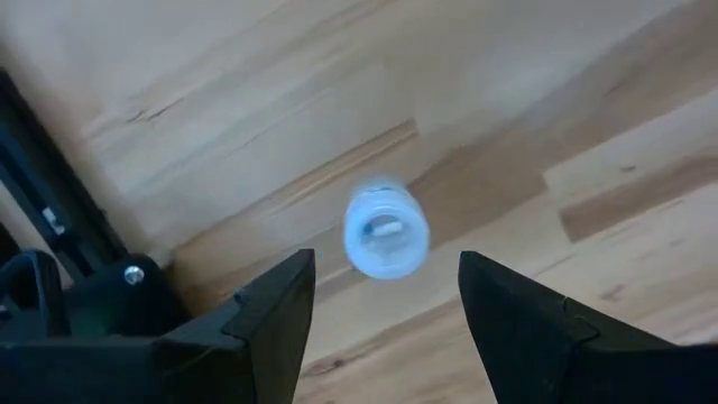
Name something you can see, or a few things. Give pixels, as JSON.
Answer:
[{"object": "white bottle", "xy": [385, 228]}]

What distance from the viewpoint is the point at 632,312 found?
0.202m

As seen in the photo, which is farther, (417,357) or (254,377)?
(417,357)

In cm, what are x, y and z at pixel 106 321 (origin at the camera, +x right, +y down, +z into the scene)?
(-12.8, 5.8, 17.9)

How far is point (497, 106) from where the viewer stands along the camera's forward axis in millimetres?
179

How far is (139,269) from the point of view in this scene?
17.8cm

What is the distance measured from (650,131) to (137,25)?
0.258 meters

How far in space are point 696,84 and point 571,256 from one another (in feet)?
0.332

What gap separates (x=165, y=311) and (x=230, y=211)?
61 mm

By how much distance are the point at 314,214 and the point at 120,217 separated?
0.106 meters

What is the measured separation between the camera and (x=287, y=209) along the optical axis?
0.633 ft

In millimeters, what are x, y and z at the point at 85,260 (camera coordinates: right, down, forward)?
(-140, 29, 183)

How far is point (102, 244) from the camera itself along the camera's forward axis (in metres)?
0.186

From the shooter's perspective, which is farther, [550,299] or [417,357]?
[417,357]

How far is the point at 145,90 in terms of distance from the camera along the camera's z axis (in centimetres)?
18.1

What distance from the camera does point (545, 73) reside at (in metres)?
0.175

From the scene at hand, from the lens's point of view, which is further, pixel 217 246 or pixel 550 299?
pixel 217 246

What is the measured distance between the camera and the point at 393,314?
0.675 feet
